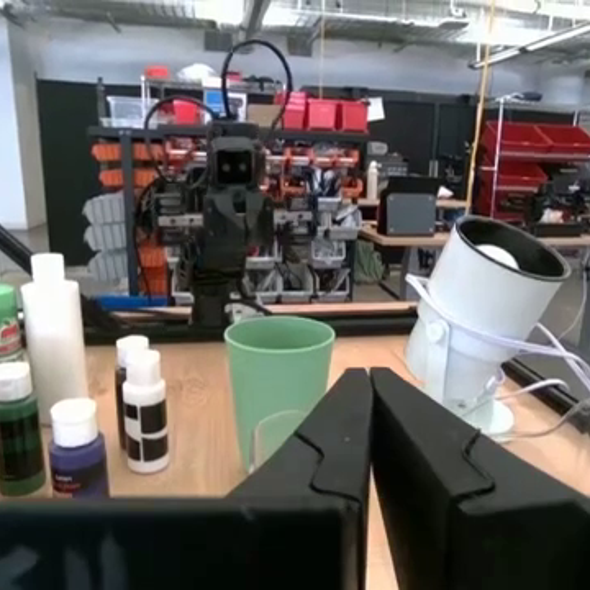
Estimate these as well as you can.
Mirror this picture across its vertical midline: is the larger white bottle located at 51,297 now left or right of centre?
right
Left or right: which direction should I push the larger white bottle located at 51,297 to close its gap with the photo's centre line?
right
